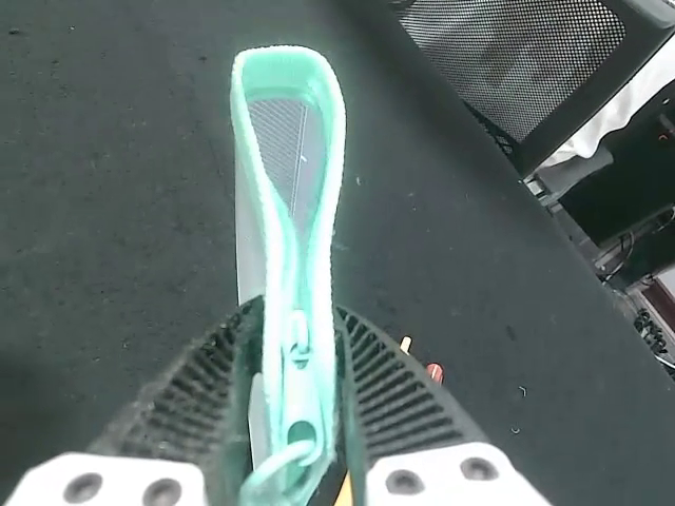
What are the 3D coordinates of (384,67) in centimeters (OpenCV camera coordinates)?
(5.4, -18.0, 48.7)

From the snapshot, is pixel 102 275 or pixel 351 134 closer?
pixel 102 275

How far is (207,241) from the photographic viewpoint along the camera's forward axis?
1.098ft

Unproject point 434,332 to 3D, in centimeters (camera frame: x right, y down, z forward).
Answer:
(7.8, 6.7, 36.6)

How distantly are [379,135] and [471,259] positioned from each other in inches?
5.52

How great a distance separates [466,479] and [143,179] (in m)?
0.316

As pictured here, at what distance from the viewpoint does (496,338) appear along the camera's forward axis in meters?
0.384

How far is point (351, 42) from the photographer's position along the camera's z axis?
0.485 meters

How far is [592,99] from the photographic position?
0.492 meters

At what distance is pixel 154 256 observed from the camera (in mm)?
318

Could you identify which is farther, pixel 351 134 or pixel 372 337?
pixel 351 134

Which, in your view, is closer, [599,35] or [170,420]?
[170,420]

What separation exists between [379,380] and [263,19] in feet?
1.427

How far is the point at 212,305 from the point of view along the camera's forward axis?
0.317m

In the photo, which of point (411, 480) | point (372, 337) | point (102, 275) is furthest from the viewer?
point (102, 275)

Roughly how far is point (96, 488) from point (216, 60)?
395 mm

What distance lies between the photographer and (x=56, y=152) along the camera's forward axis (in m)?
0.325

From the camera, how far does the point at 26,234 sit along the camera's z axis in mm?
296

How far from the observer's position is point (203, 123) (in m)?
0.378

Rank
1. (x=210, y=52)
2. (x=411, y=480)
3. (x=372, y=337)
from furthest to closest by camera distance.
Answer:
(x=210, y=52) > (x=372, y=337) > (x=411, y=480)

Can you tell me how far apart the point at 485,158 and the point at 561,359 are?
203 mm

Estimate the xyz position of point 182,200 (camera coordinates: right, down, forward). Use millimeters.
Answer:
(-106, -32, 342)

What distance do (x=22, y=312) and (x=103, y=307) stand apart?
0.139 feet
